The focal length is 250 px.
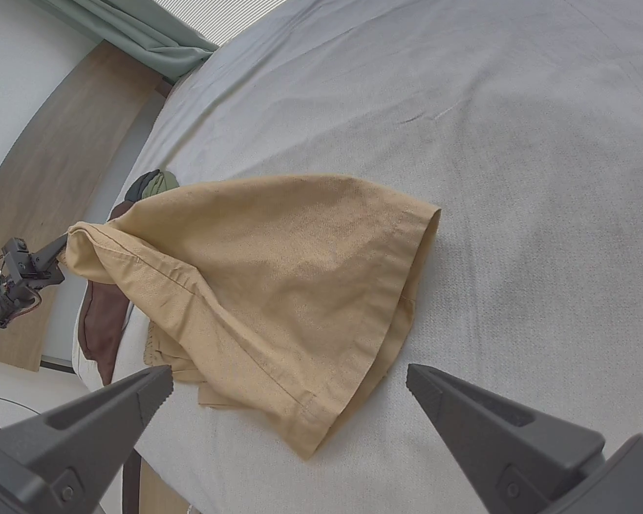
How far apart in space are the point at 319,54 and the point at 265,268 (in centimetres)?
42.0

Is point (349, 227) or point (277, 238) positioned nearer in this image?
point (349, 227)

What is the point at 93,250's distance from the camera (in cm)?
25.6

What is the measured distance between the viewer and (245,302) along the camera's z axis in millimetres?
225

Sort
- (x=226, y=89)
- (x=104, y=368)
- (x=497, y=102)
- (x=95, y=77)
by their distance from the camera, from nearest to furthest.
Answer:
(x=497, y=102) < (x=104, y=368) < (x=226, y=89) < (x=95, y=77)

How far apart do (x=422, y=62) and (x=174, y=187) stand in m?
0.510

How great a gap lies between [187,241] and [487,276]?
29.5 cm

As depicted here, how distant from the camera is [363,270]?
0.561ft

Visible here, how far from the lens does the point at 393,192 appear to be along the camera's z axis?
0.178 metres

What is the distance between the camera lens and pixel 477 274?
168mm

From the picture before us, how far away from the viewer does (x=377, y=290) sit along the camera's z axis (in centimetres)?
16.8

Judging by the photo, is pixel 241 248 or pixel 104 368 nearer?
pixel 241 248

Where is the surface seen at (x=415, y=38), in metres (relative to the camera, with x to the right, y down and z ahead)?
(0.141, -0.300, 0.275)

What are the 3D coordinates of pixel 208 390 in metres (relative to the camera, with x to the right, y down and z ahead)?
(-0.123, 0.153, 0.251)

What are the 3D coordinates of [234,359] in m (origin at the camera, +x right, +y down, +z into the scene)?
(-0.070, 0.085, 0.193)

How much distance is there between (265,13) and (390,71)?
104.9 centimetres

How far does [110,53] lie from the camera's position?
736 mm

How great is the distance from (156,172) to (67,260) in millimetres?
377

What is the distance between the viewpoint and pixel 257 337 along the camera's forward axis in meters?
0.193

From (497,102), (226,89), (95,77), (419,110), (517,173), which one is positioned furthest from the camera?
(95,77)

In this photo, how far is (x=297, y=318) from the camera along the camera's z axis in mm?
197

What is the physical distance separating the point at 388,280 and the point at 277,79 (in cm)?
46.3

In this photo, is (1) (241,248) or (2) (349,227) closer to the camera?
(2) (349,227)
